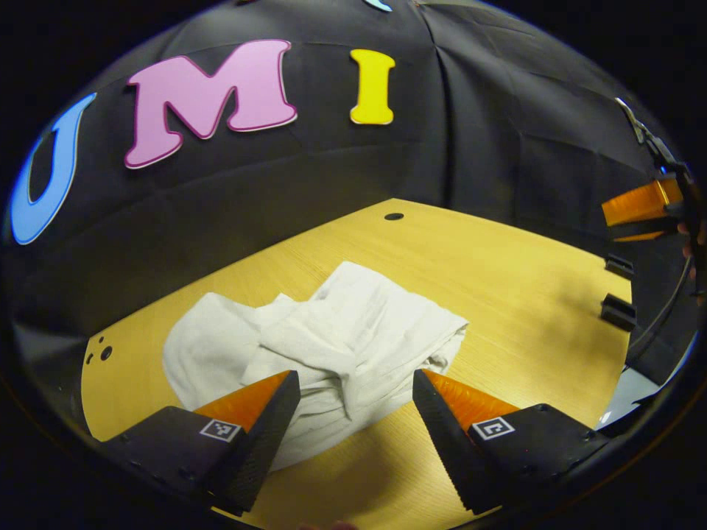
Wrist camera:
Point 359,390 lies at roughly 18 cm from the camera.
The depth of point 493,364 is 20 cm.
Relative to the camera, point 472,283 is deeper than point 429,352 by 12 cm.
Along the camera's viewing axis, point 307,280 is 42 cm out.
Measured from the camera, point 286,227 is 58 cm away.
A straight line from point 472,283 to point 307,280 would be 28 cm long.
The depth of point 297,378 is 14 cm.
